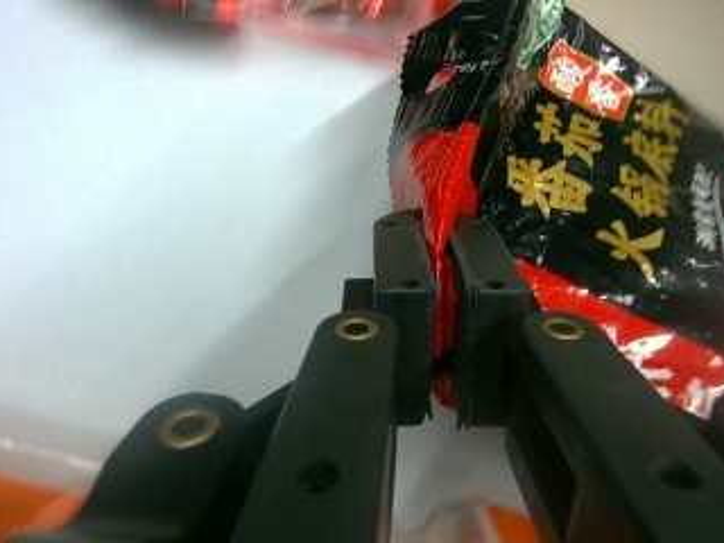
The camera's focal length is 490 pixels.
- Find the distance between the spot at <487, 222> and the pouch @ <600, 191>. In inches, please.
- 1.9 inches.
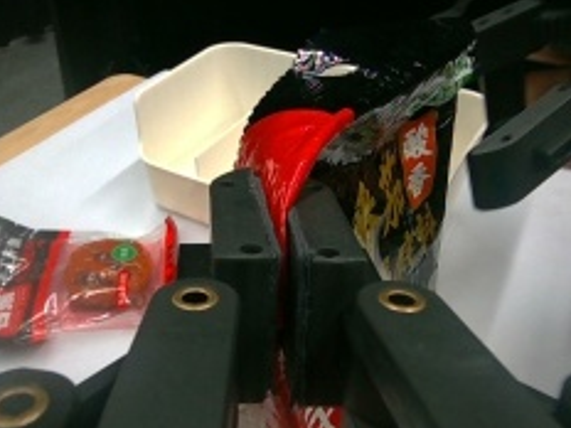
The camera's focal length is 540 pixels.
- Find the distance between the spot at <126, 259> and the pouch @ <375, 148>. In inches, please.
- 10.2 inches.
